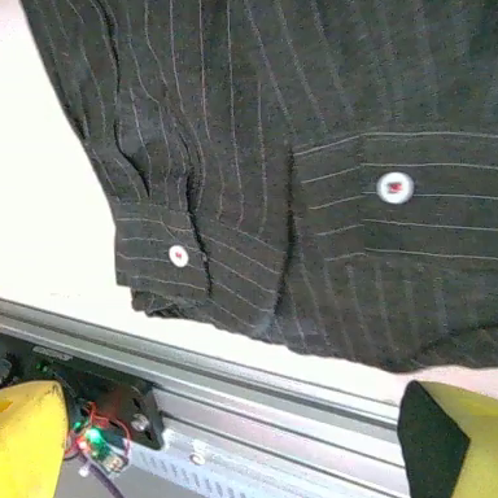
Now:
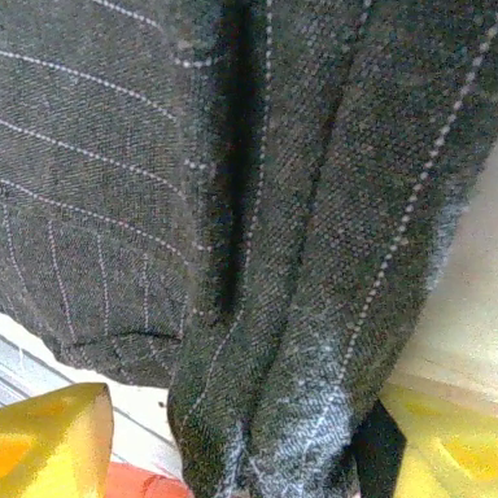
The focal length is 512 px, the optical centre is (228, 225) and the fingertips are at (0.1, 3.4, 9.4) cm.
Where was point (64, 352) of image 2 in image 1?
[406, 362]
